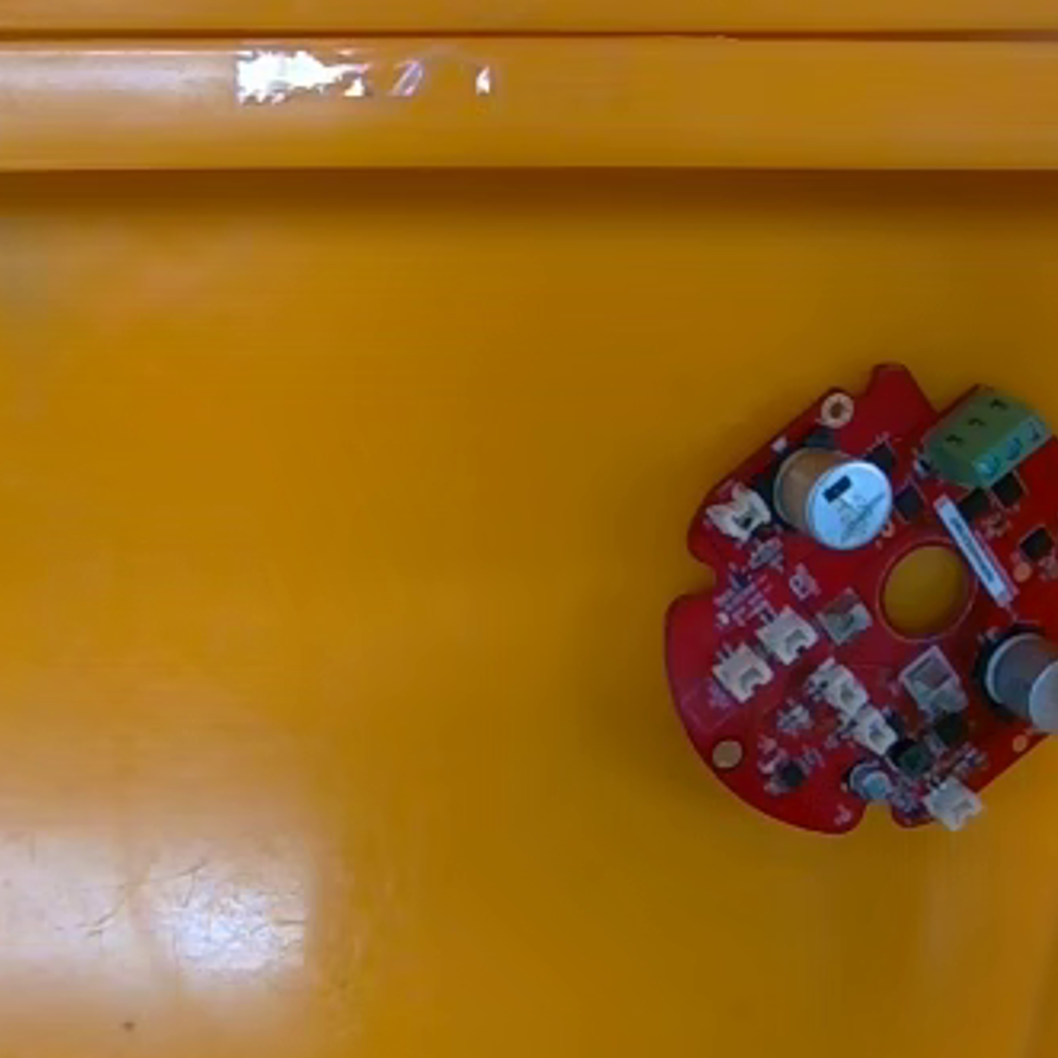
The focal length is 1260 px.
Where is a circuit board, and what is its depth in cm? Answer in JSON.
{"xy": [797, 679], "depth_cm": 24.3}
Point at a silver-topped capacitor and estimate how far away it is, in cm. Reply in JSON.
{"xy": [1037, 679], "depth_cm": 23.7}
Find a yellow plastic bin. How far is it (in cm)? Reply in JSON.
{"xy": [167, 458], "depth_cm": 23.7}
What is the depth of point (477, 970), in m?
0.287
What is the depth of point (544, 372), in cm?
23.2
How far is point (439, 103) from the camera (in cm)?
15.4
